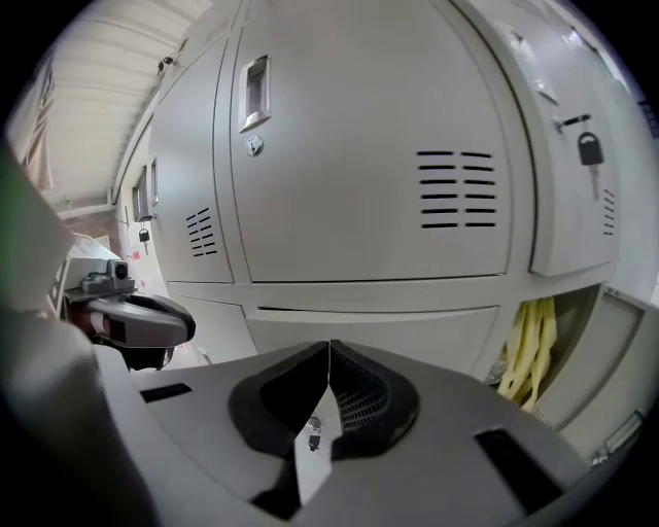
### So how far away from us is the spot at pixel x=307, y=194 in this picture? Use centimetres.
It's about 12.2 cm away.

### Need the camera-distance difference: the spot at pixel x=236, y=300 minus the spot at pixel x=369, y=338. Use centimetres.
4.9 cm more distance.

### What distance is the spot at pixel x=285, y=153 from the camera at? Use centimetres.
About 11.6 cm.

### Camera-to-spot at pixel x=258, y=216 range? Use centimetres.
That's 14.0 cm.

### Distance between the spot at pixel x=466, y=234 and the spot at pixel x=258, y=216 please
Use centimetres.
It comes to 18.2 cm.

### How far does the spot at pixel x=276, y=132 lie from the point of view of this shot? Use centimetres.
It's about 11.2 cm away.

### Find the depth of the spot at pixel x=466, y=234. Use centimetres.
I'd say 9.6 cm.

